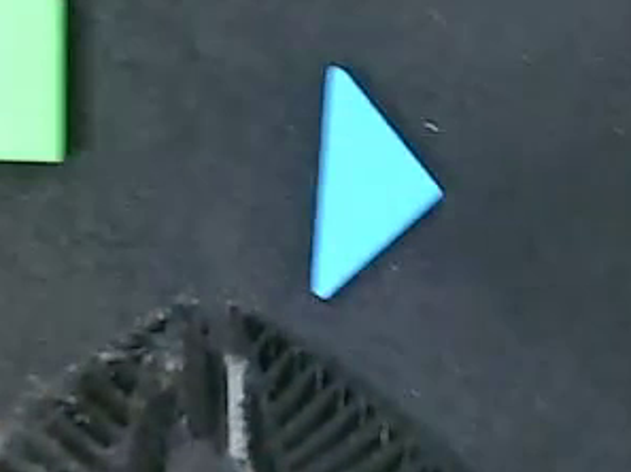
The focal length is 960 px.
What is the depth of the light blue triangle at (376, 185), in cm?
20.7
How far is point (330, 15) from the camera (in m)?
0.206
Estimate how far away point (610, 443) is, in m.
0.232
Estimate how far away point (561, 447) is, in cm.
23.0
